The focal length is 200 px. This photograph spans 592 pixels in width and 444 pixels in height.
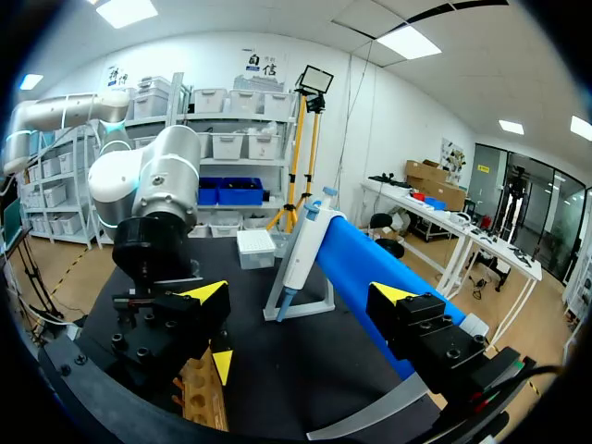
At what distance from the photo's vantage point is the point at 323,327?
1.218 ft

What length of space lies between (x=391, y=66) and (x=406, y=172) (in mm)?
1762

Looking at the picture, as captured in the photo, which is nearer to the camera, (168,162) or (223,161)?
(168,162)

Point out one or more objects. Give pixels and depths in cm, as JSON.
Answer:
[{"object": "pipette", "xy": [301, 244], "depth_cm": 24.3}]

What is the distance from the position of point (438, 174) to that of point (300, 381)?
3.77m

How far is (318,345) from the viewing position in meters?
0.33

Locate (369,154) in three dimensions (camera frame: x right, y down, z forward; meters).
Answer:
(1.016, -0.897, 2.638)

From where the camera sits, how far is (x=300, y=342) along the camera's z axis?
1.082 ft

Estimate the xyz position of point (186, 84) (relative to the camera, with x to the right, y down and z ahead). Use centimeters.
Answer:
(-131.5, -152.1, 158.6)

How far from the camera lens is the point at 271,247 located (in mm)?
553

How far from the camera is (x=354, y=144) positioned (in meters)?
2.51

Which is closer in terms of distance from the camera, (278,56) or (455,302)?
(455,302)

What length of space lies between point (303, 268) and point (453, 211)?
11.105 ft

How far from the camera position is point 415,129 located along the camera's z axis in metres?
2.73

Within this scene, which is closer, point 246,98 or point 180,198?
point 180,198

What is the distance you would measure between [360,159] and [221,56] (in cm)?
232.2

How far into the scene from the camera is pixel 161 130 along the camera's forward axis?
1.62m

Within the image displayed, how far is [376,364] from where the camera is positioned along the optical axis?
0.898 ft
